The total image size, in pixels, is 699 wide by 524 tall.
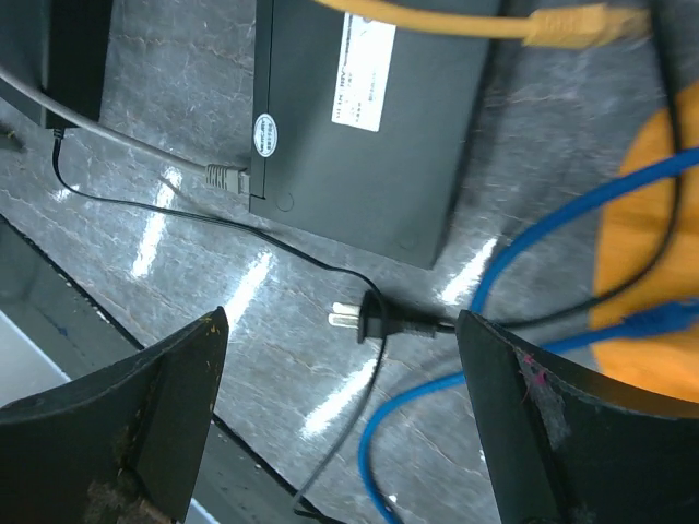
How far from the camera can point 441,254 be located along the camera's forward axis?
0.21 meters

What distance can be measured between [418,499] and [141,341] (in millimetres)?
249

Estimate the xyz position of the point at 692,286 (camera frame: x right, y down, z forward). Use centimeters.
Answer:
(13.6, 0.9, 16.6)

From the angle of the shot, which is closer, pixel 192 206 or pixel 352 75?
pixel 352 75

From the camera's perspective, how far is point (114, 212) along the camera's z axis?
1.007ft

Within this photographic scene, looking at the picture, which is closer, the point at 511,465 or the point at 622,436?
the point at 622,436

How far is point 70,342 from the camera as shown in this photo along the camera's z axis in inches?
15.75

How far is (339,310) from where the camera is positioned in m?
0.25

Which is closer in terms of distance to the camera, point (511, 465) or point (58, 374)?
point (511, 465)

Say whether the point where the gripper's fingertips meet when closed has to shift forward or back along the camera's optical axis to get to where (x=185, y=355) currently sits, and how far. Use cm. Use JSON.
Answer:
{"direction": "back", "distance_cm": 3.8}

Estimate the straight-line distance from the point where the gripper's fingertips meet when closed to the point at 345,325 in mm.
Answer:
103

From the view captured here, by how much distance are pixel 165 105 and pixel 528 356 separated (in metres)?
0.24

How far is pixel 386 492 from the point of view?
11.76 inches

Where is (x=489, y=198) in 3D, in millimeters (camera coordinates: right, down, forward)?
(65, -29, 194)

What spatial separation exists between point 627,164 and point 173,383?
0.18 m

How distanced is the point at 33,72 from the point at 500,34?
24.2 centimetres

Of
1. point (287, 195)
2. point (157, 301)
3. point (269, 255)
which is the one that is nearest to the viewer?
point (287, 195)

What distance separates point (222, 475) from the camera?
0.38 meters

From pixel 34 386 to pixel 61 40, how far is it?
40.6 centimetres

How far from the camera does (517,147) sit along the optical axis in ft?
0.59

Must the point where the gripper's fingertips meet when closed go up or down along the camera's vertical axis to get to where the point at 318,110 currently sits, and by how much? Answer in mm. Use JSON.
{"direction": "up", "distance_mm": 87}

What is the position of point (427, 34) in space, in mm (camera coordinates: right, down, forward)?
(29, -84, 155)

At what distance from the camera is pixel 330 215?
0.20m

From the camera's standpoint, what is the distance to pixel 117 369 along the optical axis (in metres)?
0.10

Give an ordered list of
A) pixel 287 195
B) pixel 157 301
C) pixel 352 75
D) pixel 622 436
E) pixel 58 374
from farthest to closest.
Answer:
pixel 58 374 → pixel 157 301 → pixel 287 195 → pixel 352 75 → pixel 622 436

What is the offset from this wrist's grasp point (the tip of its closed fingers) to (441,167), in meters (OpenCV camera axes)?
(0.040, -0.059, 0.023)
